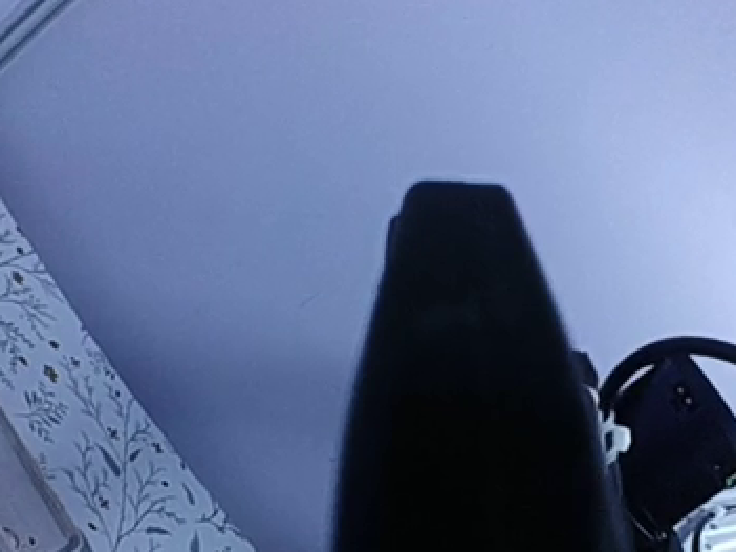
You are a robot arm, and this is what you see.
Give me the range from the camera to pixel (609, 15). About 25.8 in
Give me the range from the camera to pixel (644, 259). About 26.7 in
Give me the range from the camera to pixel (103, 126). About 27.7 in
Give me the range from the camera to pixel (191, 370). About 28.4 in
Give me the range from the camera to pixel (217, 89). About 27.2 in
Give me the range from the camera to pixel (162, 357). About 28.4 in
